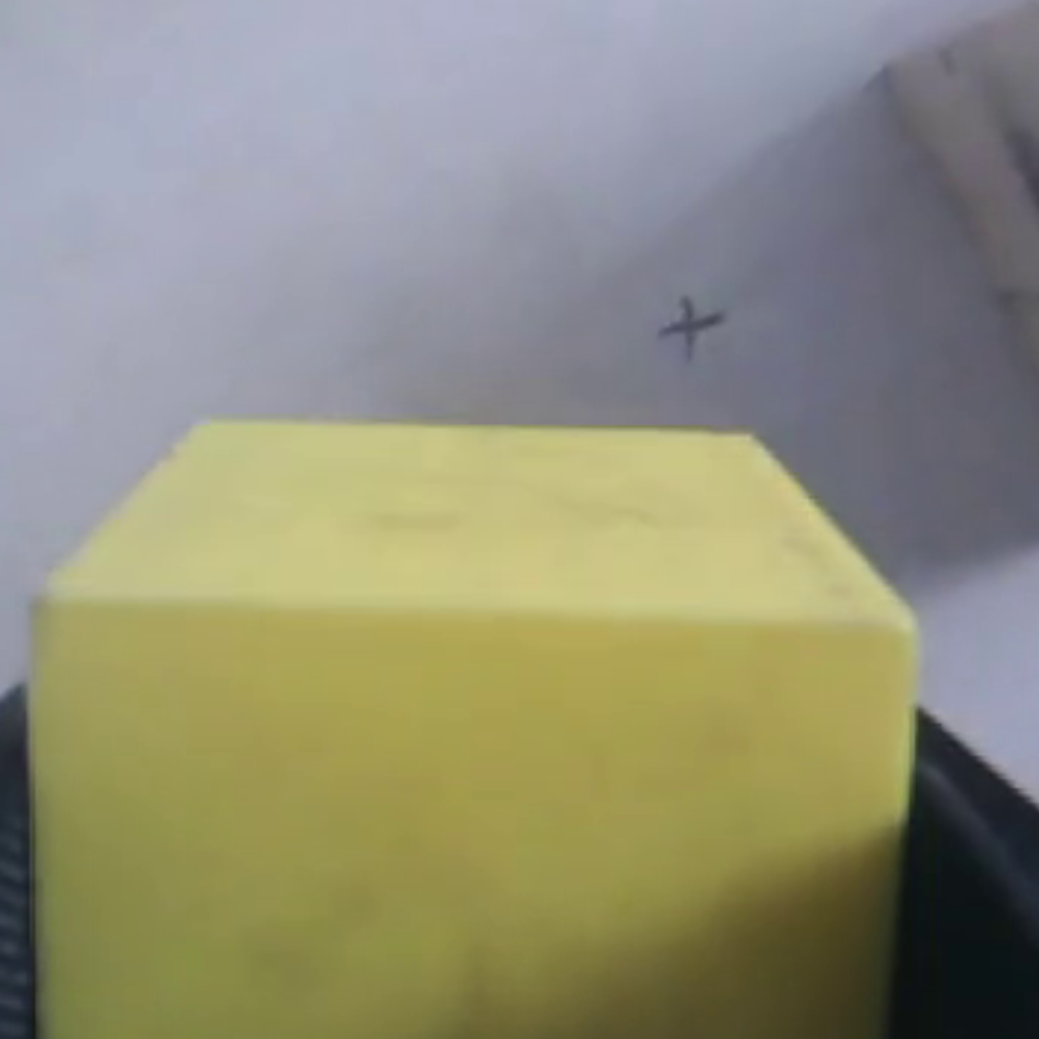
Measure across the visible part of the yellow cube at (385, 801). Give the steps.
Physical span ≈ 5.8 cm
Edge pixels: (33, 801), (907, 801)
Apparent span = 907 − 33 = 874 px
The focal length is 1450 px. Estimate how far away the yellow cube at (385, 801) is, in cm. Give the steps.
Depth = focal length × physical span / apparent span = 1450 × 5.8 / 874 = 9.6 cm
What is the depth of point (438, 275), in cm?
22.4
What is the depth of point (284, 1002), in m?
0.100
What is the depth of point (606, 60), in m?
0.221
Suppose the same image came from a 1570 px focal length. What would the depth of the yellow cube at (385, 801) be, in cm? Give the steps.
Depth = focal length × physical span / apparent span = 1570 × 5.8 / 874 = 10.4 cm
